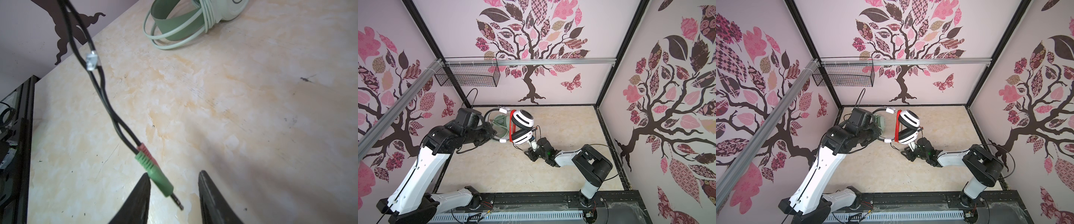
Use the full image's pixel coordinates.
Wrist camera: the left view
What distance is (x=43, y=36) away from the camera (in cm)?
41.9

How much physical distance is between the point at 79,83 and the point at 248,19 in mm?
405

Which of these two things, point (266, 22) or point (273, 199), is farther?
point (266, 22)

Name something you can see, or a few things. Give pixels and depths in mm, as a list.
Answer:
- green jack plug (159, 178): 90 mm

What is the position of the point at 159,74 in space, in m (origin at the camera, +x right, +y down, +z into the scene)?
(-0.028, -0.056, 0.243)

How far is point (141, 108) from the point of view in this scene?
0.219m

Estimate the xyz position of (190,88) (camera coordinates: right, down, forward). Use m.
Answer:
(0.028, -0.026, 0.205)

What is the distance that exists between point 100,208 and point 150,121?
12.2 cm

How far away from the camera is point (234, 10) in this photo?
225 millimetres

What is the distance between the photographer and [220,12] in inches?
8.48

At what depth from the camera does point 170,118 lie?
7.53 inches

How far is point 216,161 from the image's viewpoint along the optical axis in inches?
5.72

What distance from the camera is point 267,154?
13.4cm

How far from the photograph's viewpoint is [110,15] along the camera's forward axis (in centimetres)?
49.2

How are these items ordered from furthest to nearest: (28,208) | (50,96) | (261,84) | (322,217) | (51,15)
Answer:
1. (51,15)
2. (50,96)
3. (28,208)
4. (261,84)
5. (322,217)

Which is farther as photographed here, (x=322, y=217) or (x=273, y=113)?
(x=273, y=113)

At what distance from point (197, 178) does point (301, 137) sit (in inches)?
4.60

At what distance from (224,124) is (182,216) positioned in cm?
10.8
